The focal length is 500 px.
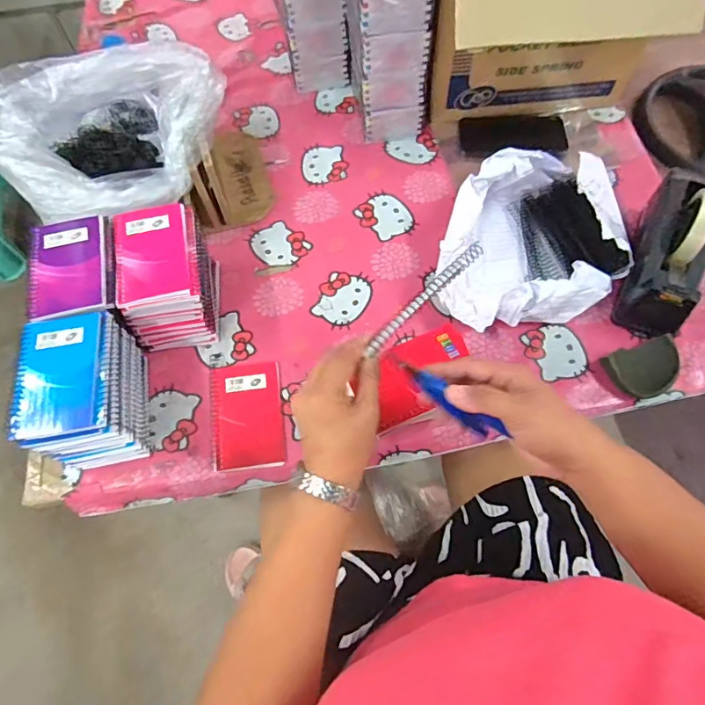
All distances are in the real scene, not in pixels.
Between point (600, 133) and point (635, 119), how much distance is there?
557 mm

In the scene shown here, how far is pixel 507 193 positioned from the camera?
0.719 meters

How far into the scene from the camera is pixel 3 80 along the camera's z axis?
0.619 meters

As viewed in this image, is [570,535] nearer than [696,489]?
Yes

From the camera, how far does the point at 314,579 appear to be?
0.382m

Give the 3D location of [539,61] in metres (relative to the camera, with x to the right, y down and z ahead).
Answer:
(0.271, -0.423, 0.721)

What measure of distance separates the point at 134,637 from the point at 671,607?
1243 mm

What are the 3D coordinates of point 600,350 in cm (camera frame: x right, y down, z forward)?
(32.9, -0.3, 65.9)

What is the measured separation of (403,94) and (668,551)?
0.669m

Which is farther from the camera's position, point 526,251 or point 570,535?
point 526,251

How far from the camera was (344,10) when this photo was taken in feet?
2.440

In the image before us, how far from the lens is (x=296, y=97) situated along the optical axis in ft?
2.803

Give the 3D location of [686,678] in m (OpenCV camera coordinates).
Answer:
(0.161, 0.157, 0.239)

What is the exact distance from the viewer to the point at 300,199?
760mm

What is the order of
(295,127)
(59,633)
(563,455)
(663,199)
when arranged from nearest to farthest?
(563,455) → (663,199) → (295,127) → (59,633)

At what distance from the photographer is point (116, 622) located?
1.185m

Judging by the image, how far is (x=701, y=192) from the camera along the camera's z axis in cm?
60.0

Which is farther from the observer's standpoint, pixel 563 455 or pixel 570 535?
pixel 570 535

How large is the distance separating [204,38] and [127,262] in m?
0.577

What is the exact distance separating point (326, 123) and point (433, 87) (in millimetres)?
181

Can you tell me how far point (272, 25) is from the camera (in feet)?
3.044

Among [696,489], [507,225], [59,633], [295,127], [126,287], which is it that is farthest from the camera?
[696,489]

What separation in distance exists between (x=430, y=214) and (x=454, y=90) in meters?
0.200
